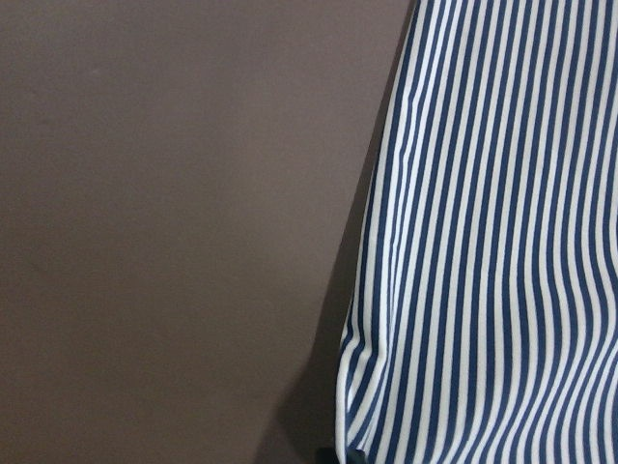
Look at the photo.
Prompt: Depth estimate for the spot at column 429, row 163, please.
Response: I'd say 208 millimeters.

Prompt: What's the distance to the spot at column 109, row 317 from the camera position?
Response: 194 millimeters, roughly.

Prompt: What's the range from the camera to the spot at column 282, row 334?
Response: Roughly 195 millimeters from the viewpoint.

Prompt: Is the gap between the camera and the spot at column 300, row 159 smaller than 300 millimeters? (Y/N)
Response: Y

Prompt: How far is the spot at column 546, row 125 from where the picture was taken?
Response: It's 218 millimeters away.

